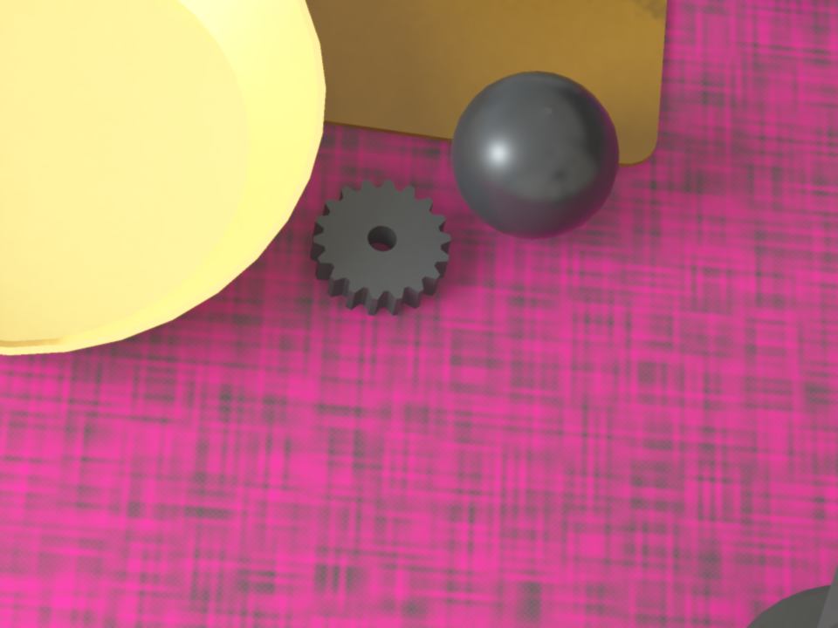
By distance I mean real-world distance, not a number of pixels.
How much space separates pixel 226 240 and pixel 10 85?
11.3cm

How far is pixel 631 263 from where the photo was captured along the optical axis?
121.9 centimetres

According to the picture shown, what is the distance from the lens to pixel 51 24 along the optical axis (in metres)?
1.233

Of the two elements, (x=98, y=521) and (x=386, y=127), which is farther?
(x=386, y=127)

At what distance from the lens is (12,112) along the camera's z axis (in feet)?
3.975

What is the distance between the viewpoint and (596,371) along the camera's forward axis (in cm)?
119.4

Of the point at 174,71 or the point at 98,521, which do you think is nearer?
the point at 98,521

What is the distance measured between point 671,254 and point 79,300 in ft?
0.787

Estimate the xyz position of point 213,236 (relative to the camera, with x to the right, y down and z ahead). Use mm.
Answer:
(-81, -31, 1195)

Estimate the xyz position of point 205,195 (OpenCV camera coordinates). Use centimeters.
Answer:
(-8.5, -4.7, 120.4)

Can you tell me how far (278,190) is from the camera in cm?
117.7

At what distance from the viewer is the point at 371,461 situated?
3.820 feet

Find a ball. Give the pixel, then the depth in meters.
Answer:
(535, 155), 1.162 meters

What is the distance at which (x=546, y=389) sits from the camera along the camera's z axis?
1.188 meters

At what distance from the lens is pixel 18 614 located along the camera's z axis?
1118 mm

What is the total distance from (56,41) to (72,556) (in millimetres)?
225

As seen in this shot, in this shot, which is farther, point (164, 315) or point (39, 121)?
point (39, 121)

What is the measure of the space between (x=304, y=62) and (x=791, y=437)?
9.57 inches
